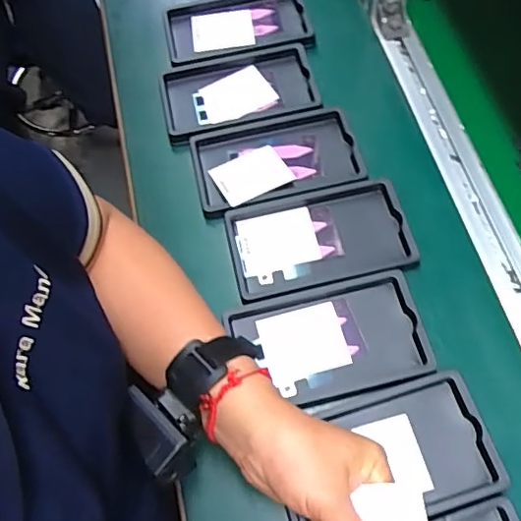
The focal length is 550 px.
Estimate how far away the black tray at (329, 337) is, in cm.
45.6
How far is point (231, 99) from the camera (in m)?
0.574
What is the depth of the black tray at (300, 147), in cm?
54.1
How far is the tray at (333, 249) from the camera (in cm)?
50.2
